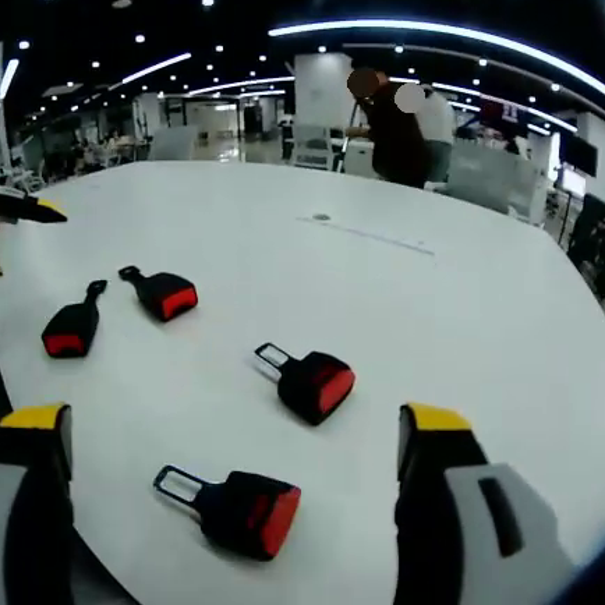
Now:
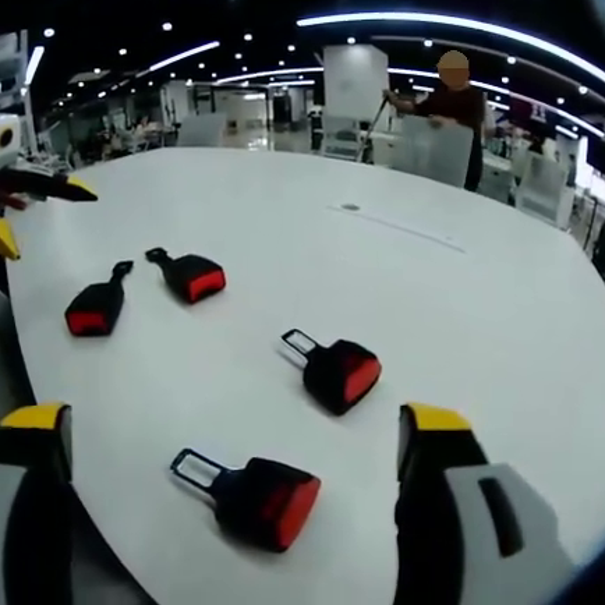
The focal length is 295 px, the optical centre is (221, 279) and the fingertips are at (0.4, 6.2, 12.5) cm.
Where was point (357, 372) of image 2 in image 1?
[331, 383]
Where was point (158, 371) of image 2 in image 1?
[135, 390]
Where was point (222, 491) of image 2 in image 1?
[205, 505]
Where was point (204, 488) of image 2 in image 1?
[188, 503]
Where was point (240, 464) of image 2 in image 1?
[221, 478]
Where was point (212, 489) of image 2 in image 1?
[196, 504]
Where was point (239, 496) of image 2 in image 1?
[223, 508]
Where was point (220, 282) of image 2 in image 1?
[193, 299]
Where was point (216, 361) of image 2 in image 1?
[192, 378]
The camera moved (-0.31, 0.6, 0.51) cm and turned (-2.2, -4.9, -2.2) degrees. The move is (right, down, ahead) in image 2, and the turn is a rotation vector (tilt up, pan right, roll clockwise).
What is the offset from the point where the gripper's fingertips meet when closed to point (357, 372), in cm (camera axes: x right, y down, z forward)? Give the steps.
Match in image 1: (331, 383)
Lens distortion: too large to triangulate
Depth ≈ 18.7 cm
Right of the camera ≈ 9.7 cm
Down from the camera ≈ 6.7 cm
From the fingertips = (right, down, depth) − fingertips = (9.7, 6.7, 18.7) − (0.4, 6.2, 12.5) = (9.3, 0.5, 6.2) cm
If I closed now, would that point be between the fingertips? no
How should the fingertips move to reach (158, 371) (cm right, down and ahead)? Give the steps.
Match in image 1: (135, 390)
Lens distortion: small
With the camera's turn undone = (135, 390) rotated by (2.2, 4.9, 2.2) degrees = (159, 372)
Disparity in x = 159 − 158 = 1 px, too small to triangulate
Depth ≈ 24.1 cm
Right of the camera ≈ -5.4 cm
Down from the camera ≈ 7.9 cm
From the fingertips = (right, down, depth) − fingertips = (-5.4, 7.9, 24.1) − (0.4, 6.2, 12.5) = (-5.8, 1.7, 11.6) cm
If I closed now, would that point be between the fingertips? no
